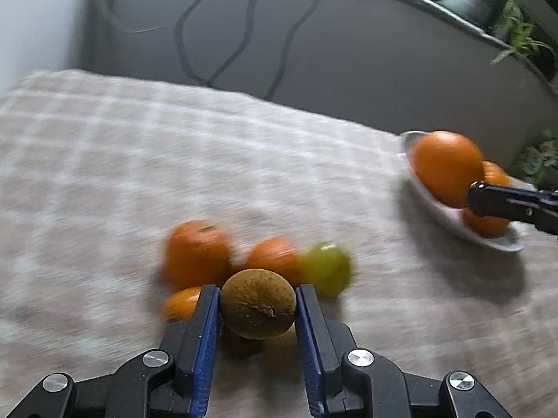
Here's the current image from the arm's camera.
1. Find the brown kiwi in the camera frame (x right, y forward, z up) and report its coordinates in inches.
(0.0, 4.2, -1.2)
